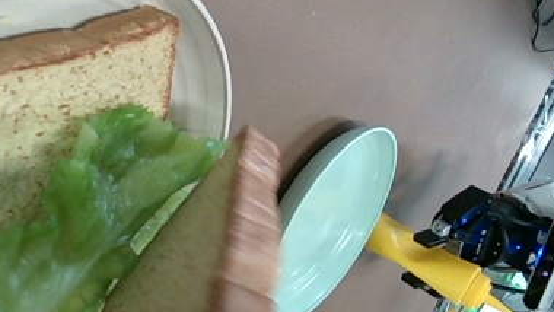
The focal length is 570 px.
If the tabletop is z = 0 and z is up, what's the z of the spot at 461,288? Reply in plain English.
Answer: The spot at 461,288 is 5.0in above the tabletop.
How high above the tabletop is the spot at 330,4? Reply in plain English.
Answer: Measured up from the tabletop, the spot at 330,4 is at 0.0in.
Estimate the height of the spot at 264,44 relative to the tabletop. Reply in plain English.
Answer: Measured up from the tabletop, the spot at 264,44 is at 0.0in.
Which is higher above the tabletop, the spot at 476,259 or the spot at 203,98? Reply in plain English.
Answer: Of the spot at 476,259 and the spot at 203,98, the spot at 476,259 is higher.
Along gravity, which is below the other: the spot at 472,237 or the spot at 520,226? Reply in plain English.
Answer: The one that's lower is the spot at 472,237.
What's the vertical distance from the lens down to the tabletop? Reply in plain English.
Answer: The camera is 7.6in above the tabletop.
